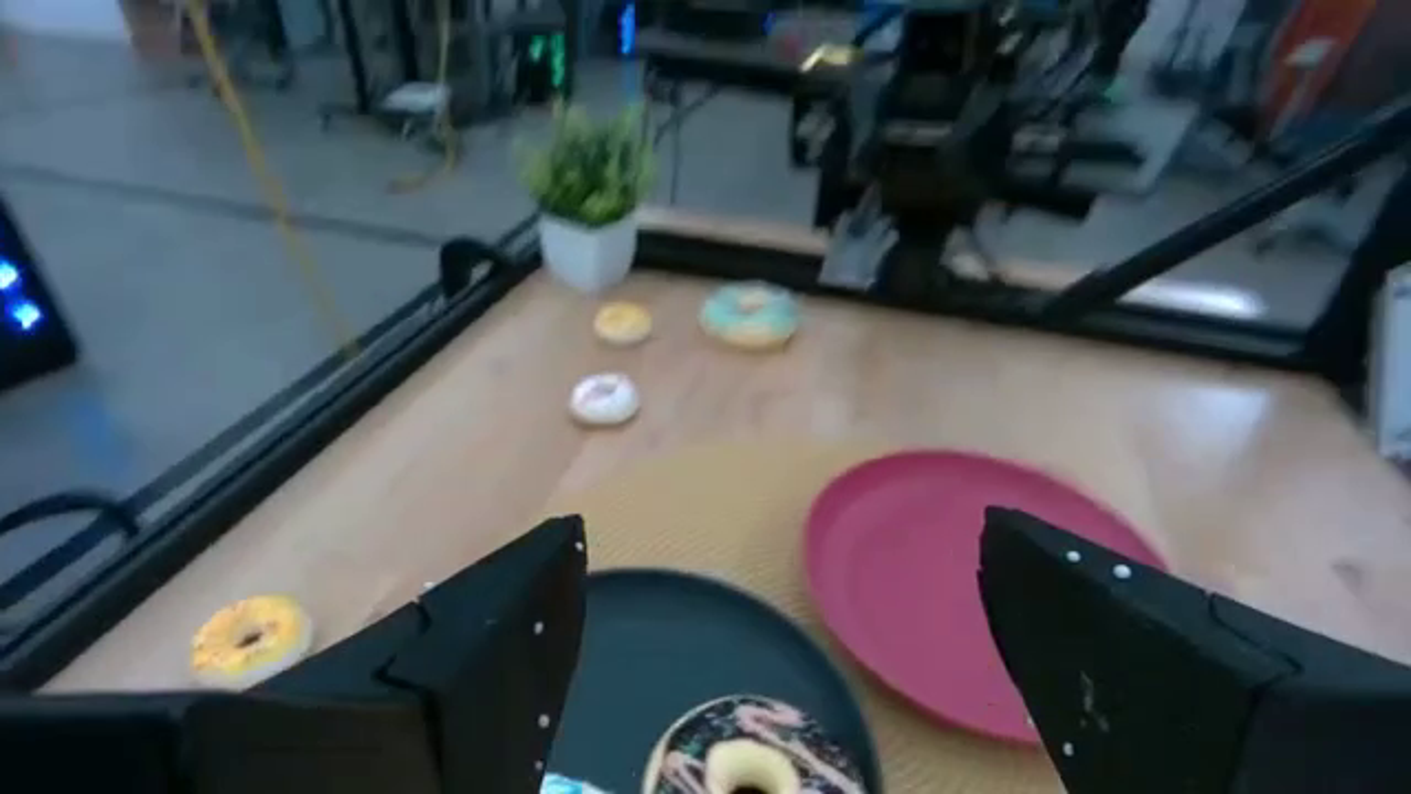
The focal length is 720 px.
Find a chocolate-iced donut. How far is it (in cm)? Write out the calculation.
Location: (746, 746)
Endpoints: (658, 744), (836, 744)
Span in the image = 836 − 658 = 178 px
True span ≈ 6.9 cm
Depth = focal length × true span / span in the image = 720 × 6.9 / 178 = 27.9 cm
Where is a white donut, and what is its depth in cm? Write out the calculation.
Location: (605, 400)
Endpoints: (572, 399), (638, 399)
Span in the image = 638 − 572 = 66 px
True span ≈ 4.7 cm
Depth = focal length × true span / span in the image = 720 × 4.7 / 66 = 51.3 cm
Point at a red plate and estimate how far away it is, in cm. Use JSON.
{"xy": [898, 510], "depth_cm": 43.2}
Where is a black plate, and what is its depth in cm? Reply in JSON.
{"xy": [688, 642], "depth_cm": 34.3}
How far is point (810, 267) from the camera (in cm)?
71.9
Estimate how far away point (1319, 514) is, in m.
0.466
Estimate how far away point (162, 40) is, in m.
4.871
